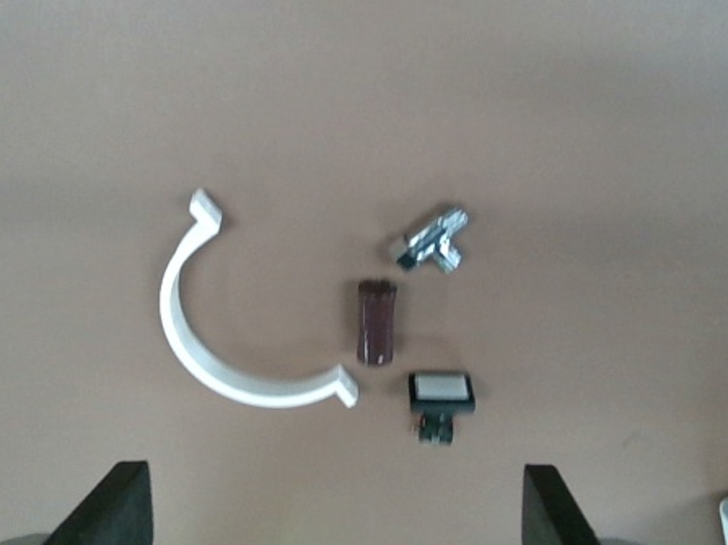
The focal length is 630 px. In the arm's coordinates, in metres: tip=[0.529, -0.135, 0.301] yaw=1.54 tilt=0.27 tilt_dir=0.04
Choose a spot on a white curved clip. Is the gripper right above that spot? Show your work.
White curved clip: pixel (267, 392)
Spot straight below the gripper: (351, 196)
Gap right in the picture ≈ -0.072 m
Gap up in the picture ≈ -0.156 m
Picture right, in the arm's axes = (cos(yaw), sin(yaw)) = (cos(1.54), sin(1.54)) = (0.031, 1.000)
Picture up, in the arm's axes = (-sin(yaw), cos(yaw)) = (-1.000, 0.031)
Move = gap right × picture right + gap up × picture up = -0.072 × (0.031, 1.000) + (-0.156) × (-1.000, 0.031) = (0.154, -0.077) m
Target = tip + move = (0.529, -0.135) + (0.154, -0.077) = (0.683, -0.212) m
Distance to move = √(0.154² + (-0.077)²) = 0.172 m
Lined up (within 0.02 m)? 0.172 ≥ 0.02, so no
